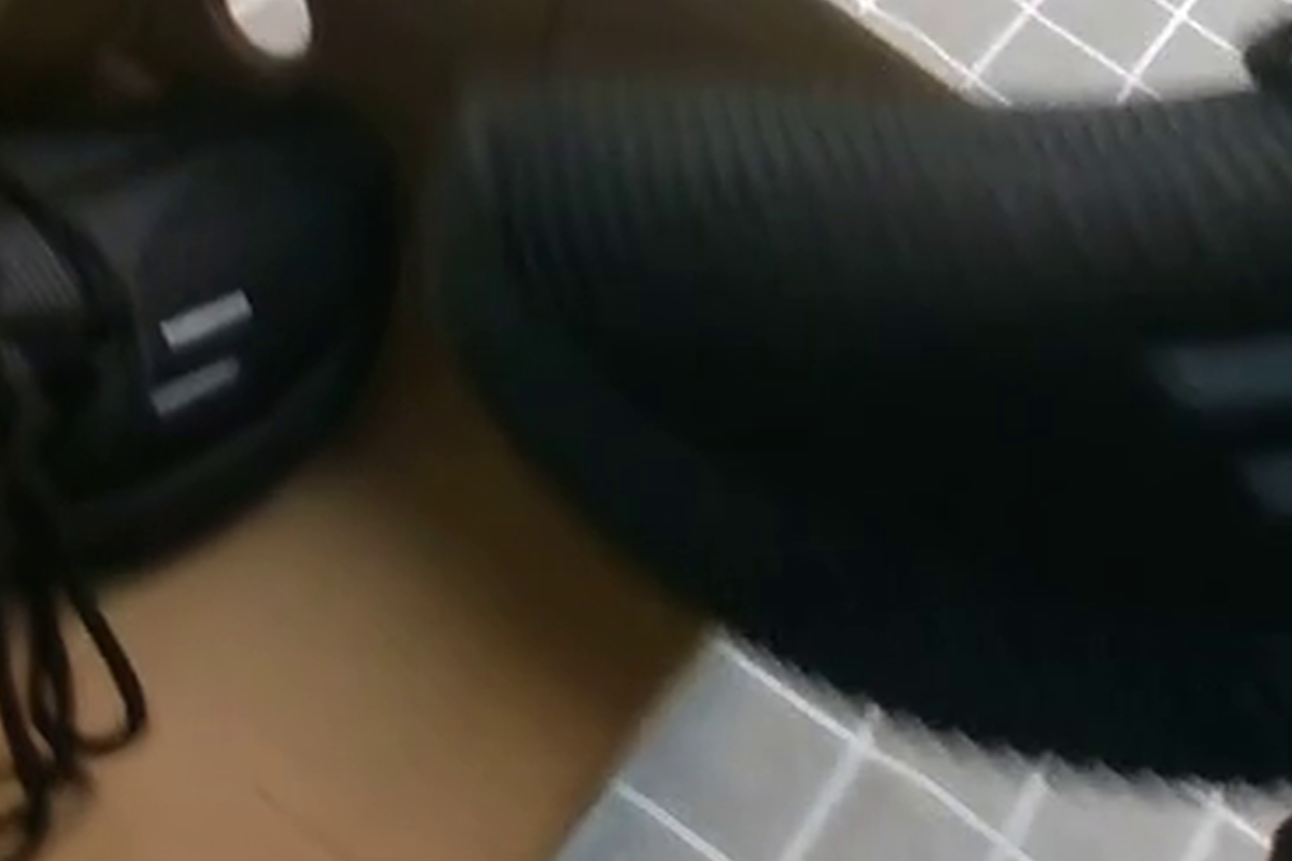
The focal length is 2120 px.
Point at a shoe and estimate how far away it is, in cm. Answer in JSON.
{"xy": [1283, 432], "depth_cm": 20.4}
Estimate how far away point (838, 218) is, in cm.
20.2
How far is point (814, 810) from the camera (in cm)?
46.8
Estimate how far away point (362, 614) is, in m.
0.453
